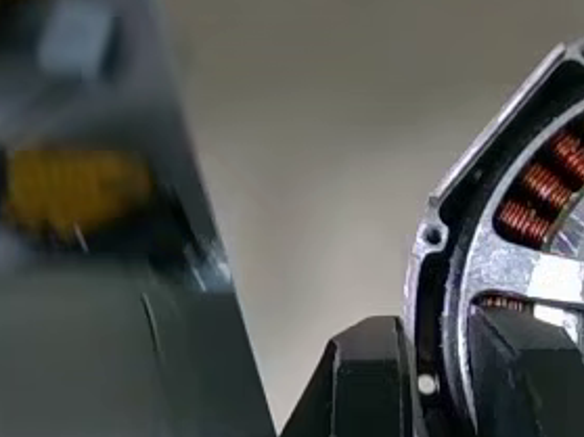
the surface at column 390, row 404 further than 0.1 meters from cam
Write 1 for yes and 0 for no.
0

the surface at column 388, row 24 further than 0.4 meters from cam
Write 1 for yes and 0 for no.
0

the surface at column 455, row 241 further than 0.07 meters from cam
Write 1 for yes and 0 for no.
1

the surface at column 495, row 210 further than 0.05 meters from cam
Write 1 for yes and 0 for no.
1

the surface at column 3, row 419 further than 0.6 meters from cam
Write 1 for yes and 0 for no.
0

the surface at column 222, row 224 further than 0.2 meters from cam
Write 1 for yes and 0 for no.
0

